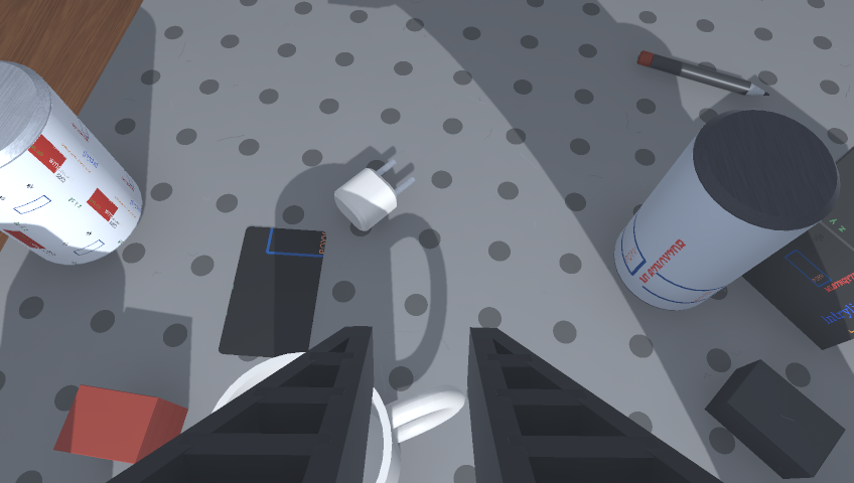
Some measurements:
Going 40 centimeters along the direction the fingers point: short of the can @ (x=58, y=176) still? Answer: no
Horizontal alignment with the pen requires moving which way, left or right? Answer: right
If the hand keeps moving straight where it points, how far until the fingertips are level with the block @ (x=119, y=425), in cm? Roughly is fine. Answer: 13 centimeters
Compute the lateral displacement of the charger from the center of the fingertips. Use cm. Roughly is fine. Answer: left: 3 centimeters
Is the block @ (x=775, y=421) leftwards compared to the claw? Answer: no
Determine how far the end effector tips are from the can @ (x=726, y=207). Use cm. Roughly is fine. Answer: 20 centimeters
